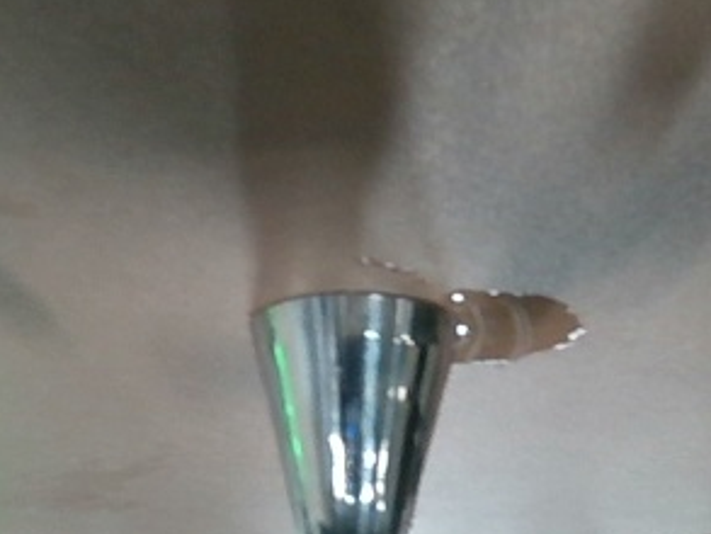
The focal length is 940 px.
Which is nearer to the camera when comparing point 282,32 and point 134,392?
point 282,32

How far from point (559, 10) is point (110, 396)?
17.0 centimetres

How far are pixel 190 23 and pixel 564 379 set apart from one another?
0.473 ft

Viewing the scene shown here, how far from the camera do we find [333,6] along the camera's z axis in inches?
3.71

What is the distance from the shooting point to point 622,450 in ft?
0.952

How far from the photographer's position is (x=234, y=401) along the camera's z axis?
23.7 centimetres

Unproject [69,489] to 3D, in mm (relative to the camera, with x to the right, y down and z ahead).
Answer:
(-111, 86, 364)

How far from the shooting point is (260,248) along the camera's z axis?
14.9 centimetres

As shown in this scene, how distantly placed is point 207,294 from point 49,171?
0.047 metres

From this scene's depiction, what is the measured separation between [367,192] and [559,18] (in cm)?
4.3

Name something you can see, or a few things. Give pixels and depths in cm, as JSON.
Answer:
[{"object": "jigger", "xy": [350, 440], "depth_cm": 16.3}]

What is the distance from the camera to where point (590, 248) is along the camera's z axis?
0.147 metres

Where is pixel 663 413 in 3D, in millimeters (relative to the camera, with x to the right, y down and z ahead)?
(83, 39, 248)

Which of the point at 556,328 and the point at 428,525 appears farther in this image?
the point at 428,525

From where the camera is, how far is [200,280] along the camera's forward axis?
16.1 centimetres

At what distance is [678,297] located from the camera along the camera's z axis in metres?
0.166

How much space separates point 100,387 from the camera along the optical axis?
22.4 cm

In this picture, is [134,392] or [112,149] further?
[134,392]
